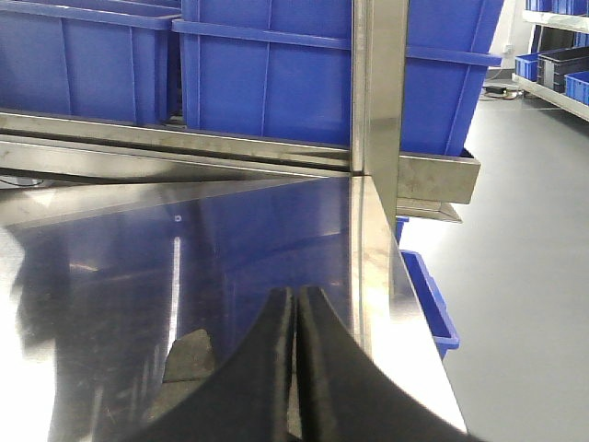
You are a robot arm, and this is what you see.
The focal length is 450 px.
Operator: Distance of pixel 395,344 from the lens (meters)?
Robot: The camera is 0.325 meters from pixel 395,344.
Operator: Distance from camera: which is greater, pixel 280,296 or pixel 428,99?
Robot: Pixel 428,99 sits farther back.
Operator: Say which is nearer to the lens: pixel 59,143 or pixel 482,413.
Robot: Pretty sure it's pixel 59,143.
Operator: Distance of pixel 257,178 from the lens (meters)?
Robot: Estimated at 0.646 meters.
